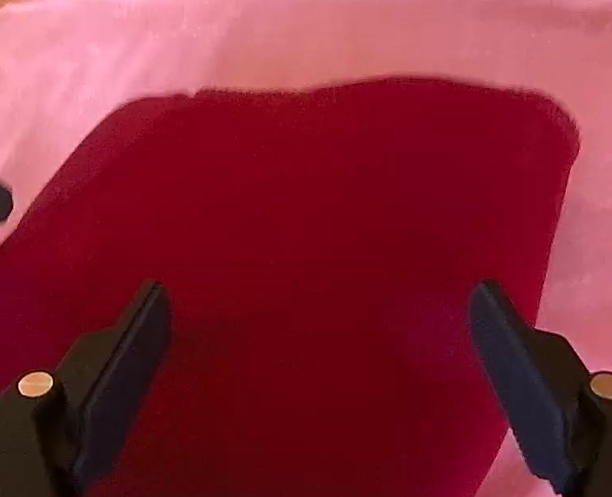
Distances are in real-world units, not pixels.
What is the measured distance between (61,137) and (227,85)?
0.471ft

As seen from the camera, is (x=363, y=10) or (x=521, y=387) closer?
(x=521, y=387)

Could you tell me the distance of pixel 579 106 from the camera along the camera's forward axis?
0.886ft

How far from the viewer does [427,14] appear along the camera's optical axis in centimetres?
35.7

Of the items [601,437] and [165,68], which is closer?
[601,437]

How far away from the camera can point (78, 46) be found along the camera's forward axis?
0.445 meters

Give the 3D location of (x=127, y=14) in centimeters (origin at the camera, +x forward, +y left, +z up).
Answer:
(46.6, 19.7, 24.8)

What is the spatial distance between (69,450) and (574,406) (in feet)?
0.278

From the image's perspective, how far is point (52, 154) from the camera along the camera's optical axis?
34.2 cm

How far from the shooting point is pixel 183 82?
0.360 m

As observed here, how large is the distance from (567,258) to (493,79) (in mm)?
145

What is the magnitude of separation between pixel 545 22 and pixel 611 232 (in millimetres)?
208

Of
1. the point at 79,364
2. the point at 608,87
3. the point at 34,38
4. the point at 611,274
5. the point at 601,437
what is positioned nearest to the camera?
the point at 601,437

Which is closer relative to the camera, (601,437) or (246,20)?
(601,437)

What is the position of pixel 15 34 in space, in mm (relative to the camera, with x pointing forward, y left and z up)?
(516, 384, 262)

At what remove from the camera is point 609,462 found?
0.061 metres

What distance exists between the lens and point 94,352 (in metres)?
0.091

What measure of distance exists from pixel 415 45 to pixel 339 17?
0.259 ft

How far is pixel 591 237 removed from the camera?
21.9cm

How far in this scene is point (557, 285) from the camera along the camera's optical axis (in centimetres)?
21.0

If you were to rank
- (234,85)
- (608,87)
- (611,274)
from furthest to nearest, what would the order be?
(234,85), (608,87), (611,274)

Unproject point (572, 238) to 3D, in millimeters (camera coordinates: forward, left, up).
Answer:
(221, -132, 1)

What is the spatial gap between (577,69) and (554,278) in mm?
174
